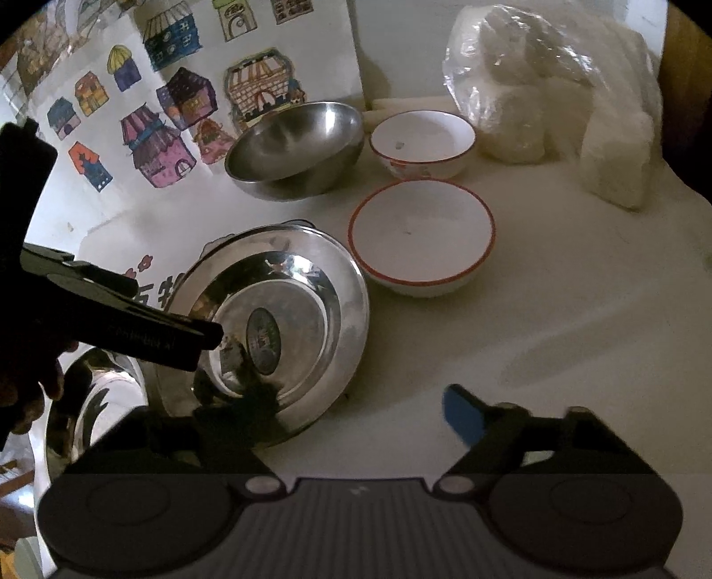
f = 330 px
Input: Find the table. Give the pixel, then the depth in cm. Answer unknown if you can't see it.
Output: (556, 320), 17.8cm
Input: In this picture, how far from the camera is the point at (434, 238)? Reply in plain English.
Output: The distance from the camera to the point at (434, 238) comes out to 23.1cm.
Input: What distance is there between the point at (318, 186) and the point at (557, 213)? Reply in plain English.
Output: A string stretched from the point at (318, 186) to the point at (557, 213) would measure 19.5cm.
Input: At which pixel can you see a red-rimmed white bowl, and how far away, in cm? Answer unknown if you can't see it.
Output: (421, 238), 23.3cm
